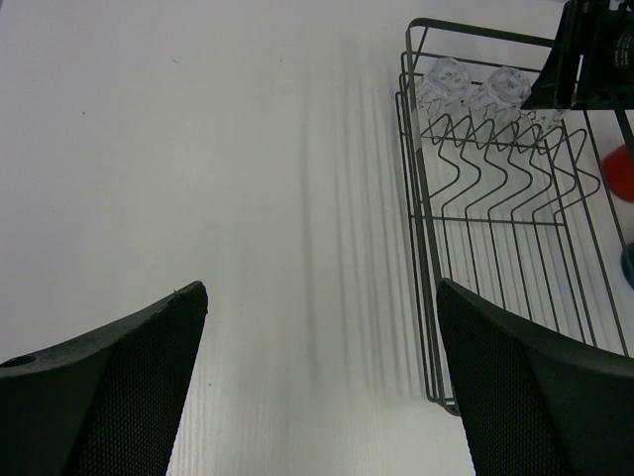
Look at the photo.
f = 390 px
would 15 centimetres of forward travel leave the gripper short of the rack seen at (507, 200)
True or false?
Answer: true
For alignment with the rack seen at (507, 200), what lateral step should the arm take? No need to be exact. Say it as you would aloud.
Answer: right: twenty-four centimetres
